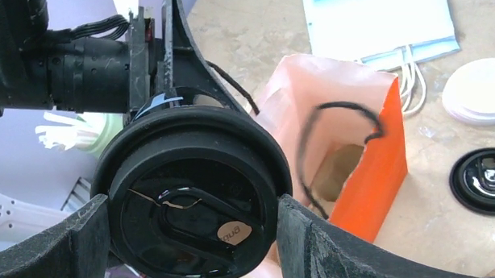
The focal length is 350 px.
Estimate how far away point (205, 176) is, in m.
0.142
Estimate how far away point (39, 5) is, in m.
0.207
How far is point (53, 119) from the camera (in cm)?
71.0
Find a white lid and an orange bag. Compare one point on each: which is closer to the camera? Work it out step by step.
White lid: at (484, 96), depth ≈ 45.8 cm
Orange bag: at (344, 79), depth ≈ 34.5 cm
Comparison: 34.5 < 45.8
Answer: orange bag
